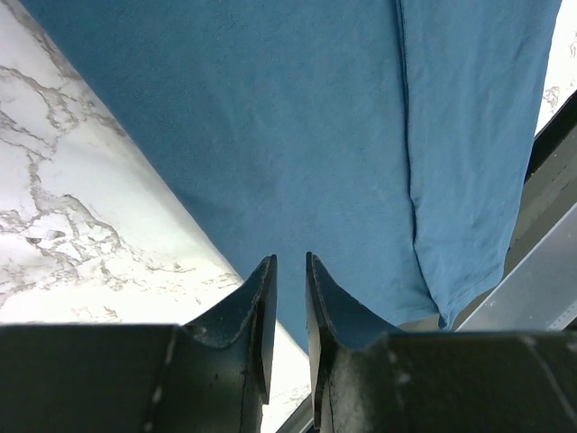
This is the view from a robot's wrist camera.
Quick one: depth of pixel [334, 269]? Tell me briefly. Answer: It's about 23.7 centimeters away.
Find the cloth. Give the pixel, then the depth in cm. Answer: [315, 135], 16.9 centimeters
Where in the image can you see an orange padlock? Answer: I can't see the orange padlock here.
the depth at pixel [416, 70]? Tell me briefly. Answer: Close to 17.4 centimeters.
